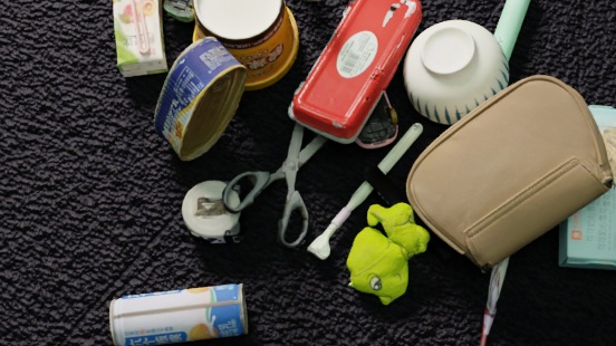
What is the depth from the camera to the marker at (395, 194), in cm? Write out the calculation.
Edges: (395, 165), (454, 262)
True span across the view ≈ 12.1 cm
Span in the image = √((454 − 395)² + (262 − 165)²) = 114 px
Focal length ≈ 1020 px
Distance from the camera = focal length × true span / span in the image = 1020 × 12.1 / 114 = 108.3 cm
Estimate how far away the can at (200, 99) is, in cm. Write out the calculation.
Edges: (227, 49), (171, 148)
True span across the view ≈ 11.9 cm
Span in the image = √((227 − 171)² + (148 − 49)²) = 114 px
Distance from the camera = focal length × true span / span in the image = 1020 × 11.9 / 114 = 106.5 cm
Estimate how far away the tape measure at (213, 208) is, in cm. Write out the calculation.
Edges: (210, 180), (210, 242)
True span across the view ≈ 6.6 cm
Span in the image = 242 − 180 = 62 px
Distance from the camera = focal length × true span / span in the image = 1020 × 6.6 / 62 = 108.6 cm
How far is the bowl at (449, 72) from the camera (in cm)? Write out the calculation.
Edges: (409, 100), (496, 38)
True span across the view ≈ 11.6 cm
Span in the image = √((496 − 409)² + (100 − 38)²) = 107 px
Distance from the camera = focal length × true span / span in the image = 1020 × 11.6 / 107 = 110.6 cm
